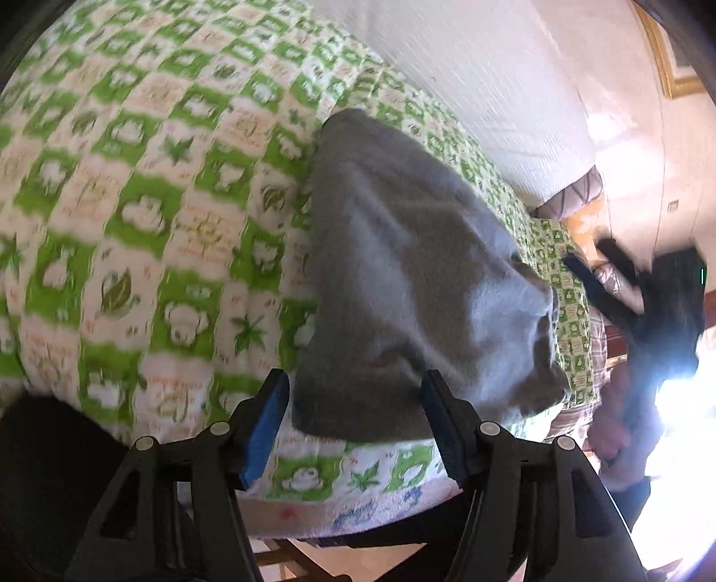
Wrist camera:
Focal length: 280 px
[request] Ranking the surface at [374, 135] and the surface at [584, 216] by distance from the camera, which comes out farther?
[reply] the surface at [584, 216]
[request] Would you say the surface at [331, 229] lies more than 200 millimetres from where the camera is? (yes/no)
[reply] no
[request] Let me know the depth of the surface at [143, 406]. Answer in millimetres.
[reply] 93 millimetres
